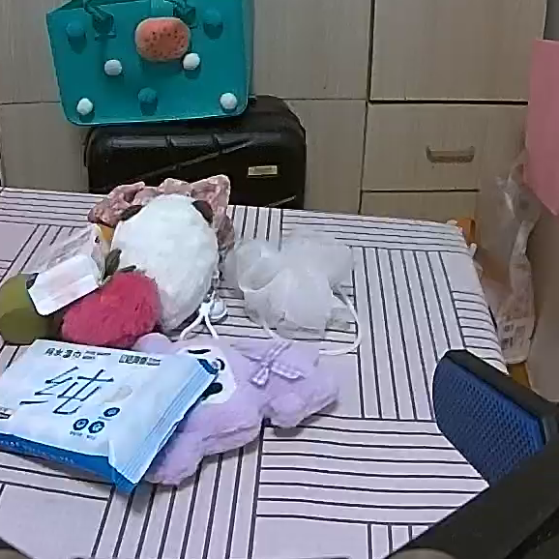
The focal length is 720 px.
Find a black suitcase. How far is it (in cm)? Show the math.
Position in the image: (196, 149)
Edge pixels: (84, 141), (305, 153)
Size in pixels = √((305 - 84)² + (153 - 141)²) = 221 px
Actual size ≈ 35.2 cm
Depth = focal length × actual size / size in pixels = 720 × 35.2 / 221 = 114.7 cm
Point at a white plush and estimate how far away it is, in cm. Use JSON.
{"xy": [170, 248], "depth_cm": 44.3}
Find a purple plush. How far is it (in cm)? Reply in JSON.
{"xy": [266, 390], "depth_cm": 36.6}
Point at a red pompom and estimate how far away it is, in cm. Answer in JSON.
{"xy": [110, 312], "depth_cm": 39.9}
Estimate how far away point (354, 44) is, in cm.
128.1
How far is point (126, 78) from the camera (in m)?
1.113
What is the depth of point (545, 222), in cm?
126.9
